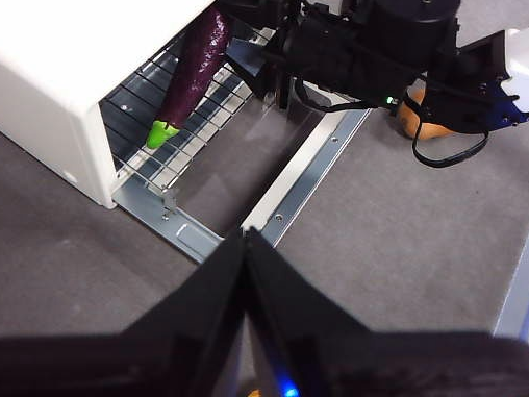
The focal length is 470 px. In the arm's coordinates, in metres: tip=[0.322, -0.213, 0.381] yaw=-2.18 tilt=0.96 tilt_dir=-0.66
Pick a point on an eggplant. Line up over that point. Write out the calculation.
Eggplant: pixel (207, 34)
Going straight down, the gripper lands: below the picture
Error right in the picture ~ -0.021 m
Error up in the picture ~ 0.308 m
Picture right, in the arm's axes = (cos(yaw), sin(yaw)) = (cos(-2.18), sin(-2.18)) = (-0.572, -0.820)
Picture up, in the arm's axes = (-sin(yaw), cos(yaw)) = (0.820, -0.572)
Move = error right * picture right + error up * picture up = -0.021 * (-0.572, -0.820) + 0.308 * (0.820, -0.572) = (0.265, -0.159) m
Goal = tip + move = (0.322, -0.213) + (0.265, -0.159) = (0.587, -0.372) m
Distance to move = sqrt(0.265**2 + (-0.159)**2) = 0.309 m
Lined up before the move (within 0.02 m)? 0.309 >= 0.02, so no
